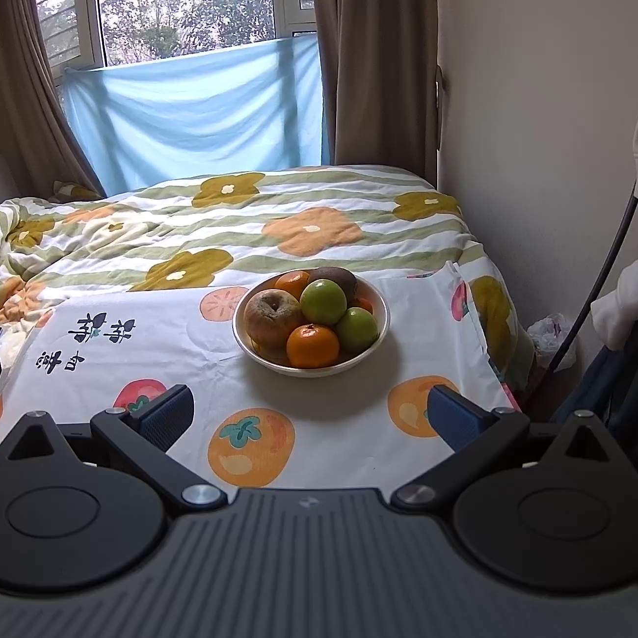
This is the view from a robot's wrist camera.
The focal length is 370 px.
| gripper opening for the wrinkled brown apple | 6 cm |
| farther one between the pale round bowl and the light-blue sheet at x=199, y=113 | the light-blue sheet |
